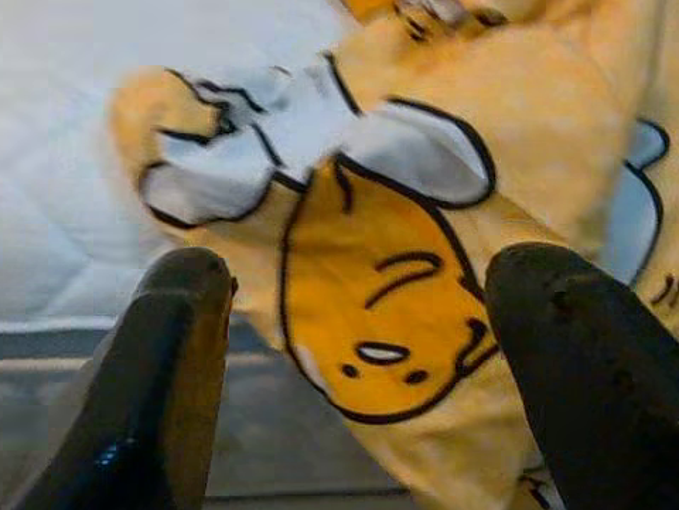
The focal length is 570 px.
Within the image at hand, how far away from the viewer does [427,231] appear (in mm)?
336

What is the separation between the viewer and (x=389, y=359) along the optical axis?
1.078 ft

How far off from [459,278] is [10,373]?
1.031 feet

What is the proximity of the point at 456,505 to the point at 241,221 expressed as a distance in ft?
0.66

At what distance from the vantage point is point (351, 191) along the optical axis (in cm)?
33.3

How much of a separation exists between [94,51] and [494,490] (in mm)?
467

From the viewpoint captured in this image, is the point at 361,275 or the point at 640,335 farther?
the point at 361,275

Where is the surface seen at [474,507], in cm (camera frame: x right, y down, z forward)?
(7.3, 13.7, 31.9)

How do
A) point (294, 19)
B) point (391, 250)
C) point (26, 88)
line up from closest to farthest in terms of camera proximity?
point (391, 250), point (26, 88), point (294, 19)

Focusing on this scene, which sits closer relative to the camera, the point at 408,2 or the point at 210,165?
the point at 210,165

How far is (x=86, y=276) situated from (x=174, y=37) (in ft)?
0.86

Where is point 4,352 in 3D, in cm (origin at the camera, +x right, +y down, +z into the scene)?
(-23.0, 6.7, 38.8)

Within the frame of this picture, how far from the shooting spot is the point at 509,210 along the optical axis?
31.9 centimetres

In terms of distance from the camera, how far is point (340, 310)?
0.35 meters

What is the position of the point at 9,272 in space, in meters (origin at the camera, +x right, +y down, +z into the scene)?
(-0.220, 0.012, 0.374)

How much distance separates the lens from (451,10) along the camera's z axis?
429 mm

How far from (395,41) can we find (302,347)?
0.25m

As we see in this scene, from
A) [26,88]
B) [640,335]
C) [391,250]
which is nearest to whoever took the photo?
[640,335]

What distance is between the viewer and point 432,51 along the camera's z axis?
1.429 feet

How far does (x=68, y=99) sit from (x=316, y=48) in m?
0.22

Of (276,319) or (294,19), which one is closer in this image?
(276,319)

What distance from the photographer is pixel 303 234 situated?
347 mm

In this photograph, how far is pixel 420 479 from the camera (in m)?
0.32
